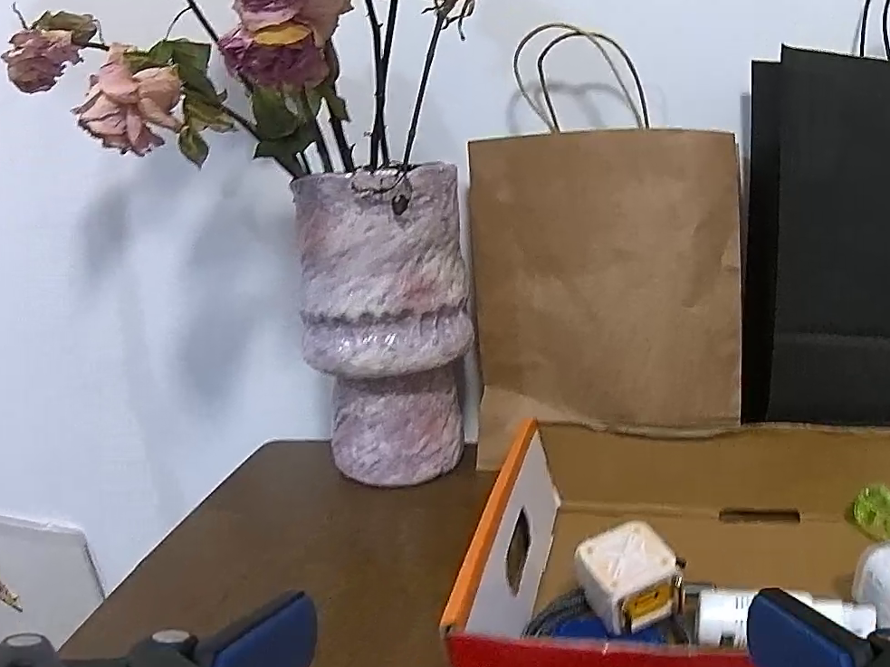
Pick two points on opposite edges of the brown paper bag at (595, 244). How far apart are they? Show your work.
Physical span ≈ 20.8 cm
Endpoints: (473, 248), (739, 240)
Apparent span = √((739 − 473)² + (248 − 240)²) = 266 px
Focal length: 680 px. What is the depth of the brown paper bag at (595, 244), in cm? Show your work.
Distance from the camera = focal length × physical span ÷ apparent span = 680 × 20.8 ÷ 266 = 53.2 cm
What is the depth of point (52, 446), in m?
0.708
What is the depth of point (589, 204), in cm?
48.5
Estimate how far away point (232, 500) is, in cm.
50.7
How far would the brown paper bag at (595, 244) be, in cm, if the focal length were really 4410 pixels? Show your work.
Distance from the camera = focal length × physical span ÷ apparent span = 4410 × 20.8 ÷ 266 = 344.8 cm
